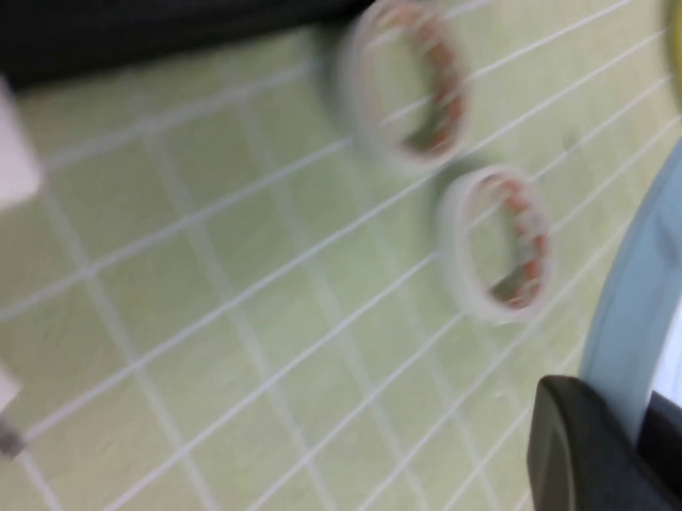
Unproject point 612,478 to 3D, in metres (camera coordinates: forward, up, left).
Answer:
(0.079, -0.026, -0.033)

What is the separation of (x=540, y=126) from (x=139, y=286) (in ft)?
1.05

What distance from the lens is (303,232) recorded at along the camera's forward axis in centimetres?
31.0

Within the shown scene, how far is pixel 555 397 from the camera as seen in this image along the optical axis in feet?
0.33

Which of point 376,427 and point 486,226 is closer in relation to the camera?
point 376,427

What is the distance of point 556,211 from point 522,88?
89 millimetres

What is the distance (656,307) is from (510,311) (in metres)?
0.29

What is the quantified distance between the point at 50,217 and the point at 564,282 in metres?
0.34

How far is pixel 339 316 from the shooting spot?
31.8cm

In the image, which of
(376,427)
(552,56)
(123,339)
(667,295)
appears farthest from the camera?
(552,56)

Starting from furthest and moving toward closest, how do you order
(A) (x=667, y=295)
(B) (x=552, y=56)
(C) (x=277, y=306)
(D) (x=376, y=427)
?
(B) (x=552, y=56), (D) (x=376, y=427), (C) (x=277, y=306), (A) (x=667, y=295)

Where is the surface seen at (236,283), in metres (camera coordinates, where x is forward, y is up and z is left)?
(0.283, -0.009, 0.044)

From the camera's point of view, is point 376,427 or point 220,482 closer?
point 220,482

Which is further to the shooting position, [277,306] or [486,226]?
[486,226]

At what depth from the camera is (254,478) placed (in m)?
0.28

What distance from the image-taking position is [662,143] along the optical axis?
0.59m

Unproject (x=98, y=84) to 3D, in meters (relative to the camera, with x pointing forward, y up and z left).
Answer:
(0.254, 0.070, 0.093)

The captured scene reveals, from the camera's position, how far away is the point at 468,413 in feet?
1.21

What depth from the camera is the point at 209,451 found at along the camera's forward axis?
26.6 cm

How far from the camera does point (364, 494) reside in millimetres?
314

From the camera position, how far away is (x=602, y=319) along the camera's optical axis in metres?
0.11

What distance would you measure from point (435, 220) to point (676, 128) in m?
0.37
